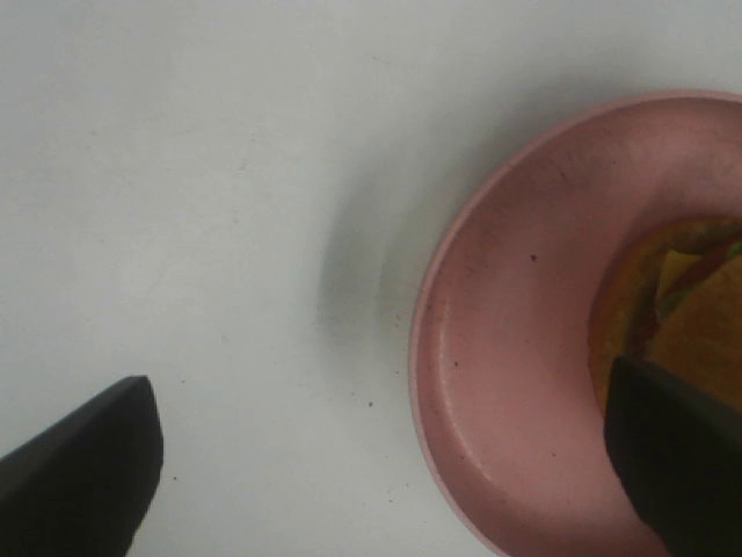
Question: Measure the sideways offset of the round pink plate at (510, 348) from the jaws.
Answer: Should be 6.3 centimeters to the right.

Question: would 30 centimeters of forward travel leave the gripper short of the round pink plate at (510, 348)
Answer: Nope

